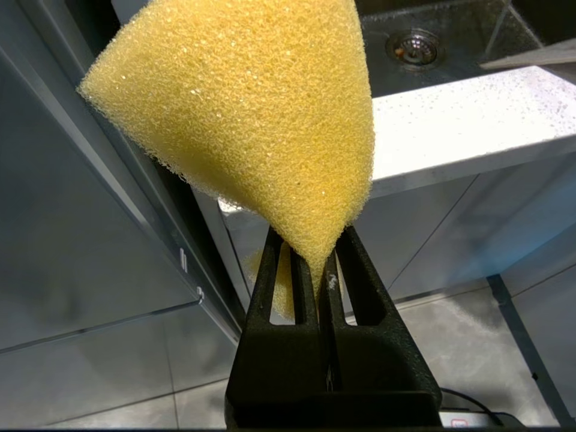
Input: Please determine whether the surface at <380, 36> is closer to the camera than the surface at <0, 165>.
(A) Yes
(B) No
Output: (B) No
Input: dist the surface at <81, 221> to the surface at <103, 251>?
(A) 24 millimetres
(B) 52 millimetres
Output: (B) 52 millimetres
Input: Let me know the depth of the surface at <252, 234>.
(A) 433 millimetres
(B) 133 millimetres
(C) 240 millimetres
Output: (A) 433 millimetres
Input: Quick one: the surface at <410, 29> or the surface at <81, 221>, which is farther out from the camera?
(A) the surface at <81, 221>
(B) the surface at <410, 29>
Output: (B) the surface at <410, 29>
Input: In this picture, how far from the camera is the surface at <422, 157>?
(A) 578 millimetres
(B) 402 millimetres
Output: (B) 402 millimetres
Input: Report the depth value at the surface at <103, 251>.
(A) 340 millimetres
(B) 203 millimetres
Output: (A) 340 millimetres
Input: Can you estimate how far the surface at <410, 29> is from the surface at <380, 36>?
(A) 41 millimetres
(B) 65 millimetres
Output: (B) 65 millimetres
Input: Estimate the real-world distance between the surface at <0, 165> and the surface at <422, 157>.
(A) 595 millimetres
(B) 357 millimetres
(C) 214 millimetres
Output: (B) 357 millimetres
